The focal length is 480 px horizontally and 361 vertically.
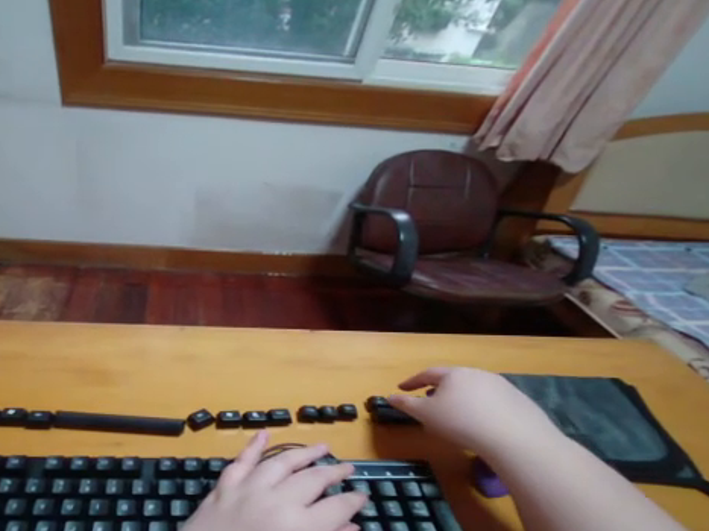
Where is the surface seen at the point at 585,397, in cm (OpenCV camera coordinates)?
(23.3, 19.0, 57.3)

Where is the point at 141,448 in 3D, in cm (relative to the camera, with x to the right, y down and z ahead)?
(-15.9, 18.8, 31.9)

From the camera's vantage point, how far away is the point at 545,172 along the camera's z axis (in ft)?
6.13

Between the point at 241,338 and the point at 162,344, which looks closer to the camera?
the point at 162,344

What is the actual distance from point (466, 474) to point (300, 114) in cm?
152.2

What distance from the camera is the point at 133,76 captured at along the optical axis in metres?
1.38

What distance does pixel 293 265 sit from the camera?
2016 millimetres

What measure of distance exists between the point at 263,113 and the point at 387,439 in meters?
1.46

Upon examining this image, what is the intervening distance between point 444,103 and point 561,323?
0.98 meters

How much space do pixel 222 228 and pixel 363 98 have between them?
27.91 inches

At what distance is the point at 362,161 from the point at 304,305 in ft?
2.25

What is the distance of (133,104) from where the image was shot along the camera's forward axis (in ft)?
4.80

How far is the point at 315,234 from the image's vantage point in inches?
76.68

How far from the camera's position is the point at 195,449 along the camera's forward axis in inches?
13.16

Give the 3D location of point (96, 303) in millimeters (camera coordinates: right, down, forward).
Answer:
(-915, 160, 1559)

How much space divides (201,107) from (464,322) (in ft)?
4.23

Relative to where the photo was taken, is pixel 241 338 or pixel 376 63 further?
pixel 376 63

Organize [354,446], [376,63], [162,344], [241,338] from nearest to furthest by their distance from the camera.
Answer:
[354,446]
[162,344]
[241,338]
[376,63]

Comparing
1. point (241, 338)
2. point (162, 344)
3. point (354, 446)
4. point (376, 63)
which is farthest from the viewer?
point (376, 63)

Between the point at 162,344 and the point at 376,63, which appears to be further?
the point at 376,63

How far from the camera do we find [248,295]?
1.82 metres

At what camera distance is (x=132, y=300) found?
161.3 centimetres

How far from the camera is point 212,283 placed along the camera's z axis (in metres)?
1.83
